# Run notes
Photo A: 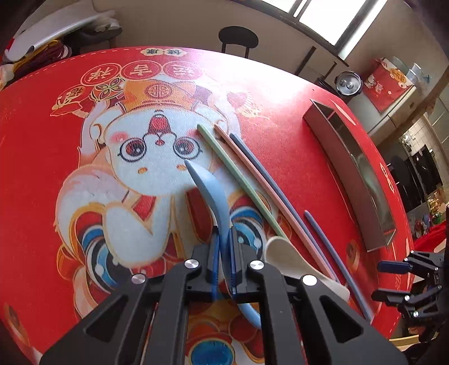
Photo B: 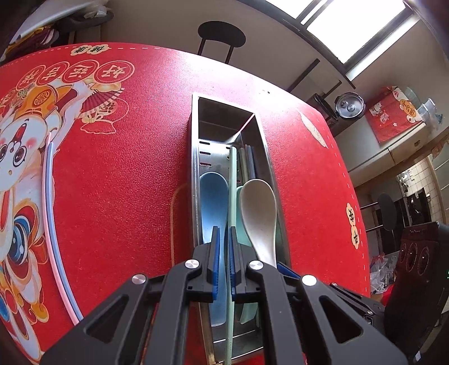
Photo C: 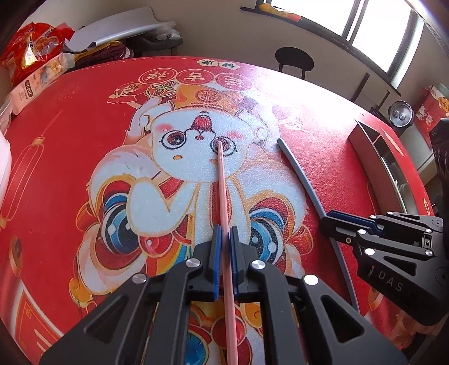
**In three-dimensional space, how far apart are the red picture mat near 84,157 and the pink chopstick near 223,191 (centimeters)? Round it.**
16 centimeters

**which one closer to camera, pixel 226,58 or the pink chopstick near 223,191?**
the pink chopstick near 223,191

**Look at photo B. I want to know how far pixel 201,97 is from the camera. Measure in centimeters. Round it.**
19 centimeters

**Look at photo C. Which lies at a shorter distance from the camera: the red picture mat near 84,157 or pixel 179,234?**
pixel 179,234

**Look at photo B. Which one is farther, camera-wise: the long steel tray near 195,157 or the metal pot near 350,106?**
the metal pot

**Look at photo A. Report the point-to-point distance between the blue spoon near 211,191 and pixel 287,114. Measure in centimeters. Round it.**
24 centimeters

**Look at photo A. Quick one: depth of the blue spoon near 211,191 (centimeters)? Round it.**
11 centimeters

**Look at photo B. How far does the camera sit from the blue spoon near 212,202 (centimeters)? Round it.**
16 centimeters

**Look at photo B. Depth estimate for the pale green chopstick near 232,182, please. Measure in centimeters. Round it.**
16 centimeters

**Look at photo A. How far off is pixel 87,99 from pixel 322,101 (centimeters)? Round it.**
55 centimeters

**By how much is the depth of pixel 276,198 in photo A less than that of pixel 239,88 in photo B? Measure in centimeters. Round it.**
15 centimeters

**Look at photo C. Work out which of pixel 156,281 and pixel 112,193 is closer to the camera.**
pixel 156,281

